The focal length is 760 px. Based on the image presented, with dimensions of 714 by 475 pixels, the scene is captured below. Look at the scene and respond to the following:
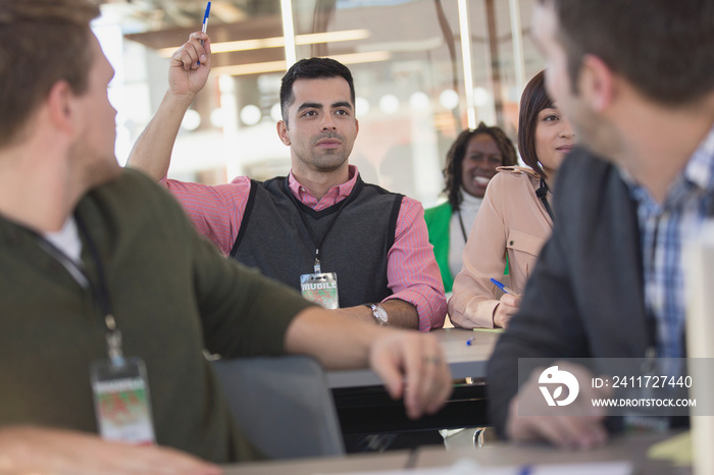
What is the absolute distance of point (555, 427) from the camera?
3.38 ft

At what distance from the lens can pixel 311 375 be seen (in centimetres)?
136

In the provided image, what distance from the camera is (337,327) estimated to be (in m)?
1.43

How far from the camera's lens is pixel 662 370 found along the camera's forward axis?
123cm

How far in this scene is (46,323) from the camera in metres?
1.18

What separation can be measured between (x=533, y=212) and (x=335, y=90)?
101cm

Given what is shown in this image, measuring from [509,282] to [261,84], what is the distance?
390cm

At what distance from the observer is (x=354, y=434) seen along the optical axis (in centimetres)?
243

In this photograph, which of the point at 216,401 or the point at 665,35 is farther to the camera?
the point at 216,401

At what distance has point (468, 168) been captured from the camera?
177 inches

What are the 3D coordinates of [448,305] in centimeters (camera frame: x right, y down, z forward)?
(32, 24, 269)

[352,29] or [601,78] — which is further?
[352,29]

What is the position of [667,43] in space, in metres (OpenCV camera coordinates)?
(0.46, -0.29, 1.12)

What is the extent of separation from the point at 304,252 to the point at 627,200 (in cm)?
168

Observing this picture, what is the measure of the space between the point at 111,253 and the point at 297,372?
1.29ft

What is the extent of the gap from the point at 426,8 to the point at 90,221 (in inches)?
207

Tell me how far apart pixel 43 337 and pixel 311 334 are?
48 centimetres

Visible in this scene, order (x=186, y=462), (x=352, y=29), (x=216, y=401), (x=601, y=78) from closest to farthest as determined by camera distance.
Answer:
(x=186, y=462)
(x=601, y=78)
(x=216, y=401)
(x=352, y=29)

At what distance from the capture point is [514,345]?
133 cm

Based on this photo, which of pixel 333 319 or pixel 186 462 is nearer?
pixel 186 462

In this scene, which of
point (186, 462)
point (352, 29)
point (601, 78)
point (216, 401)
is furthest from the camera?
point (352, 29)

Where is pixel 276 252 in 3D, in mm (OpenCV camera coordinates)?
(-299, 55, 2826)

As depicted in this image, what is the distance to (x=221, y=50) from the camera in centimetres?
618
